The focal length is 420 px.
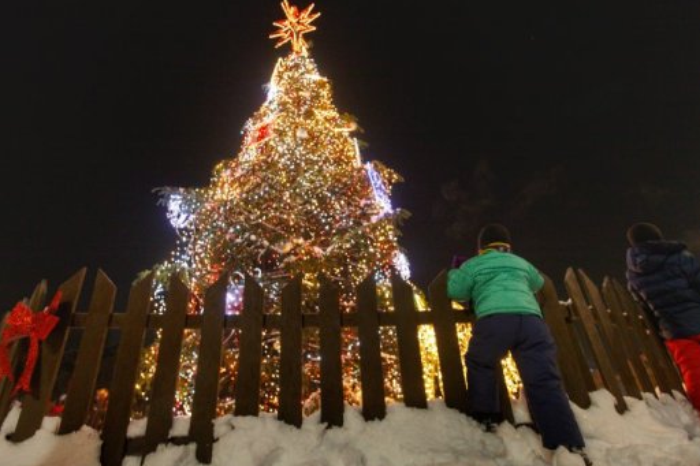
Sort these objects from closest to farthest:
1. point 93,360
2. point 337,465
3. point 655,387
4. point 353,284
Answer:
point 337,465 < point 93,360 < point 655,387 < point 353,284

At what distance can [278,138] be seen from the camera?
8.43 metres

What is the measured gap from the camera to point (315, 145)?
8.36 m

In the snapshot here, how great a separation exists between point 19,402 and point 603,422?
4.28m

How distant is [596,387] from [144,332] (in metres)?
3.79

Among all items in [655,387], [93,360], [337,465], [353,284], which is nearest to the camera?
[337,465]

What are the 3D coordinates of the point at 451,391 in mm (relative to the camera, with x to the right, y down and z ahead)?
(774, 1209, 3229)

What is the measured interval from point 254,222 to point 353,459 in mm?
5463

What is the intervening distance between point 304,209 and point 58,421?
5.16 metres

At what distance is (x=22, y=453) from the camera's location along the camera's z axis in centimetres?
263

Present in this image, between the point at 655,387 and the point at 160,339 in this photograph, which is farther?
the point at 655,387

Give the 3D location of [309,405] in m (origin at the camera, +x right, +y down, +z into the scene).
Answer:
(-0.59, 2.47, 6.04)

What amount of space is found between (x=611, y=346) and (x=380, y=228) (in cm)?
429

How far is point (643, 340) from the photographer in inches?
187

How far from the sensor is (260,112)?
929cm

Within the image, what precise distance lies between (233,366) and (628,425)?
523 centimetres

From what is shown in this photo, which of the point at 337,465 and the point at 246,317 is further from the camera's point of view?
the point at 246,317

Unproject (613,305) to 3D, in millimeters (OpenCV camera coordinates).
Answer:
(2837, 779, 4578)

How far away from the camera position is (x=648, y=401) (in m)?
3.80

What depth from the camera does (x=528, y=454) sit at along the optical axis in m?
2.64

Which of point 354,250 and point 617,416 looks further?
point 354,250

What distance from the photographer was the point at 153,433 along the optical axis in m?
2.84

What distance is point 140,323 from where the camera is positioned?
316 centimetres
